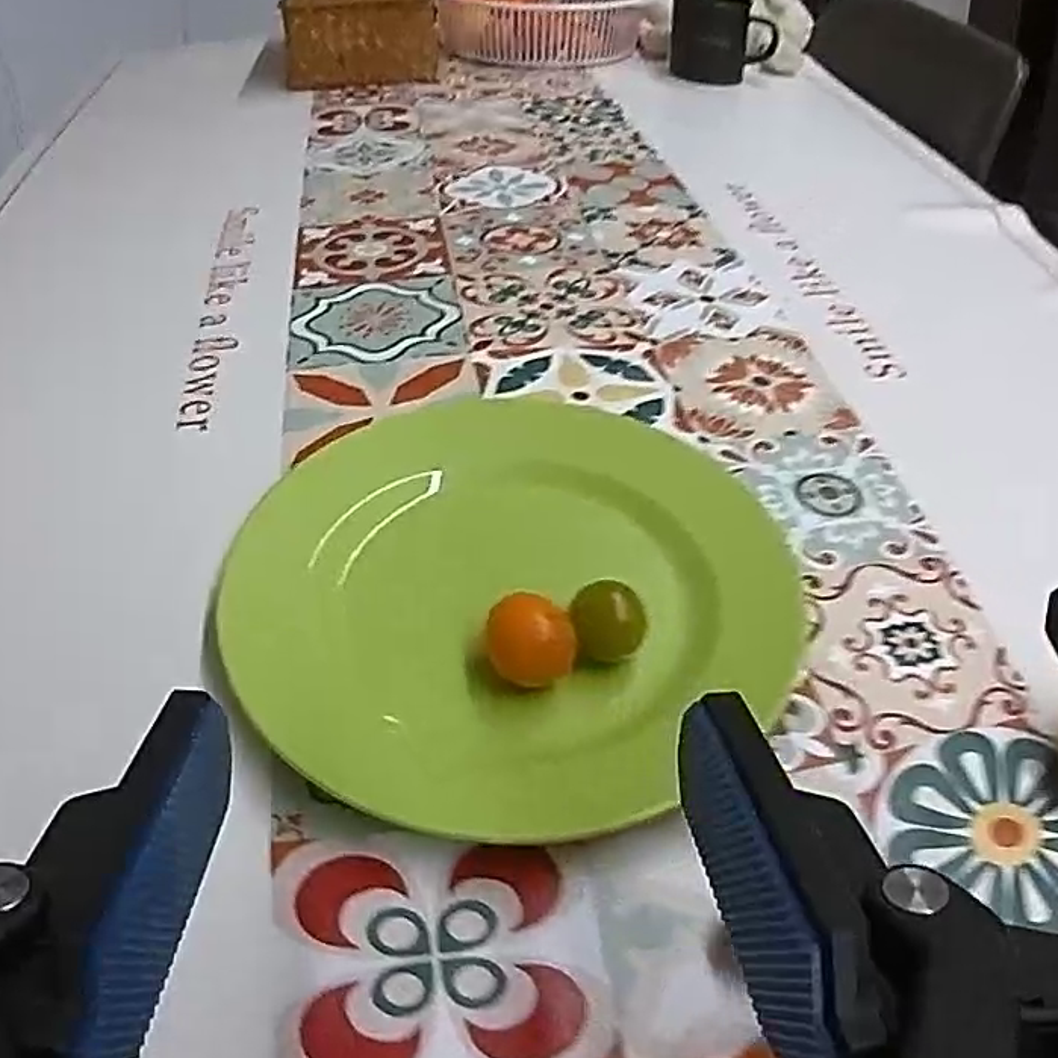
From where the picture was taken, the green plate at (368, 568) is about 36.9 centimetres away.
The true width of the green plate at (368, 568) is 21.6 centimetres.
In this image, the depth of the wicker box at (359, 21) is roughly 85.8 centimetres.
The wicker box at (359, 21) lies at a distance from the green plate at (368, 568) of about 69.7 centimetres.
